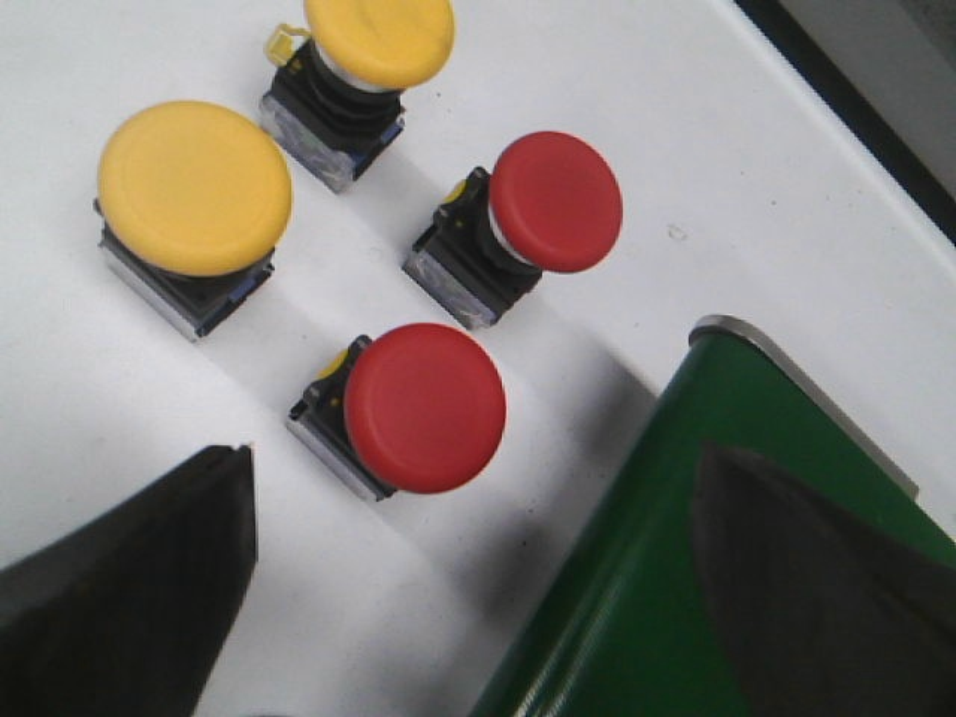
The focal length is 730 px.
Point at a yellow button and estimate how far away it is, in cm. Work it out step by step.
Pixel: (194, 179)
Edge pixels: (194, 102), (194, 275)
Size in pixels = 275 - 102 = 173 px
True size ~ 3.8 cm
Distance = focal length * true size / size in pixels = 730 * 3.8 / 173 = 16.0 cm
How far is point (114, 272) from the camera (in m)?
0.213
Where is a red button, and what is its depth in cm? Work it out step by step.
Pixel: (423, 389)
Edge pixels: (424, 324), (424, 492)
Size in pixels = 492 - 324 = 168 px
True size ~ 3.8 cm
Distance = focal length * true size / size in pixels = 730 * 3.8 / 168 = 16.5 cm
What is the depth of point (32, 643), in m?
0.061
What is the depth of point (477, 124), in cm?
27.3
